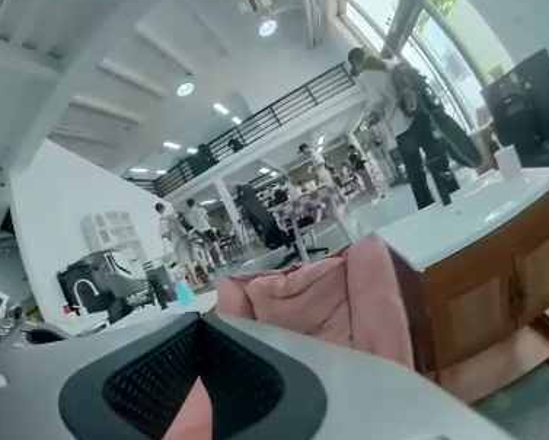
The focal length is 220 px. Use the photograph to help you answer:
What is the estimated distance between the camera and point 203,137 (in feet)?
22.530

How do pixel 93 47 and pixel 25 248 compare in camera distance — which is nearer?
pixel 93 47

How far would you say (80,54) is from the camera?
2.973ft

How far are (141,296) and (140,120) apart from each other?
7393 millimetres

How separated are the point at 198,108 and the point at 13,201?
6.260 m

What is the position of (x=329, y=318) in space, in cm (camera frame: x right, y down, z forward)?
(17.9, 29.9, 67.4)

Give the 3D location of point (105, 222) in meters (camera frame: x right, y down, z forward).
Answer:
(-2.856, 0.077, 3.029)

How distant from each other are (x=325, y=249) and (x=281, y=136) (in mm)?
4580

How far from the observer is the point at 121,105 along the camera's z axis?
18.057 feet

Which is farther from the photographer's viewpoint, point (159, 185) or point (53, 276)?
point (159, 185)

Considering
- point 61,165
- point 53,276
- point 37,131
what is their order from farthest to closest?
point 61,165
point 53,276
point 37,131

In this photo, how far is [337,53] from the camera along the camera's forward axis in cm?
566.3

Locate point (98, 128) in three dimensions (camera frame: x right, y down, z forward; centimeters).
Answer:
(-586.9, -318.5, 552.8)

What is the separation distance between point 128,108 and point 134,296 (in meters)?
7.069

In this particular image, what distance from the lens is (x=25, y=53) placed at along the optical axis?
2.060 feet

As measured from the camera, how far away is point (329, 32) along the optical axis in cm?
517.3

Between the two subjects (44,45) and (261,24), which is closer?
(44,45)

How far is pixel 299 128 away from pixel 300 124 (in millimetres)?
132

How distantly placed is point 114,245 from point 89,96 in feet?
16.196

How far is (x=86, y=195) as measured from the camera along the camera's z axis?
2.950 metres

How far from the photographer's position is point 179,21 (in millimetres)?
3864

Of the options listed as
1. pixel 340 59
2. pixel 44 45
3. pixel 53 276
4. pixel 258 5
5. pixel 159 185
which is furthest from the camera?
pixel 159 185

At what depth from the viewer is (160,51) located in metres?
4.520
